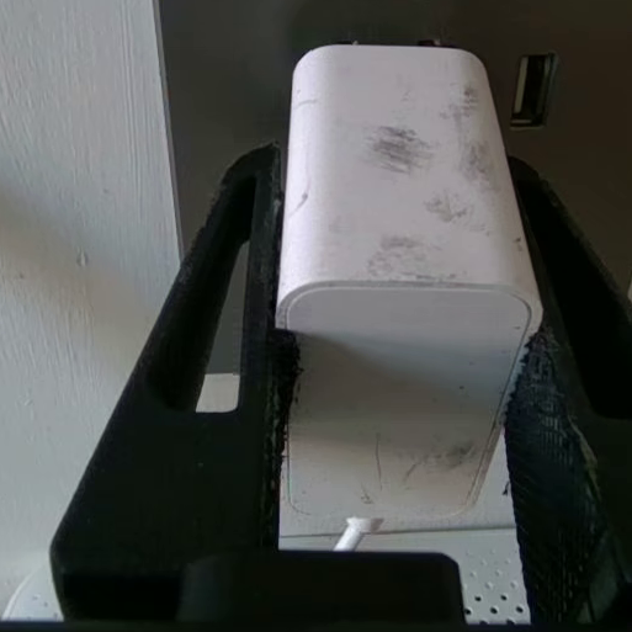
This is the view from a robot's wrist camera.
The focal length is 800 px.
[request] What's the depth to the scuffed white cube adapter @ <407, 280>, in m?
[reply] around 0.089 metres
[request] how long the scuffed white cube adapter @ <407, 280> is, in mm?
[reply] around 68 millimetres
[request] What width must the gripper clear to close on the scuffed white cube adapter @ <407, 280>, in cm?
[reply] around 2.9 centimetres
